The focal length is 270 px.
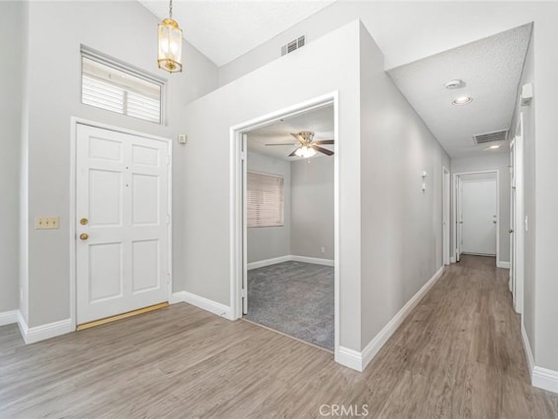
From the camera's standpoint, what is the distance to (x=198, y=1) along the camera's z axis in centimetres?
336

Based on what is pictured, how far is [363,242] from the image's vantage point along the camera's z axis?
2.08 metres

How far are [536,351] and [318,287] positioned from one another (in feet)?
9.18

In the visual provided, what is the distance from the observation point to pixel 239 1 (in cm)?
328

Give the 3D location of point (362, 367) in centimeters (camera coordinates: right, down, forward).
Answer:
(65, 122, 203)

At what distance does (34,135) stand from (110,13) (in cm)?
167

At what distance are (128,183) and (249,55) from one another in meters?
2.54

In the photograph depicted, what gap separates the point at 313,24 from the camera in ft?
10.9

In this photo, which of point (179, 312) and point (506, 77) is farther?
point (179, 312)

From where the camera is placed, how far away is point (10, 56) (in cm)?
302

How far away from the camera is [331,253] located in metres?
6.06

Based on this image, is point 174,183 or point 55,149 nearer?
point 55,149

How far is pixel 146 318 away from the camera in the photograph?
10.3 feet

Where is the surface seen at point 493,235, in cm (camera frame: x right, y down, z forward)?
(576, 71, 686)

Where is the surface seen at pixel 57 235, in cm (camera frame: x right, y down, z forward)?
(-220, 26, 277)

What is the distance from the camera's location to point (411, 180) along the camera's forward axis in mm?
3270

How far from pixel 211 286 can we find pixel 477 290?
3.89m

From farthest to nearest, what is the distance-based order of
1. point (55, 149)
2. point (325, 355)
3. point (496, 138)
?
point (496, 138)
point (55, 149)
point (325, 355)

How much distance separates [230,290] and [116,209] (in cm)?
161

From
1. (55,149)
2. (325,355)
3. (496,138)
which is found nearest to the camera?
(325,355)

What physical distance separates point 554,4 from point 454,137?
10.4ft

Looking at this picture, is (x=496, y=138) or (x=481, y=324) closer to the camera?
(x=481, y=324)

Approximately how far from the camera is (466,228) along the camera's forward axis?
290 inches
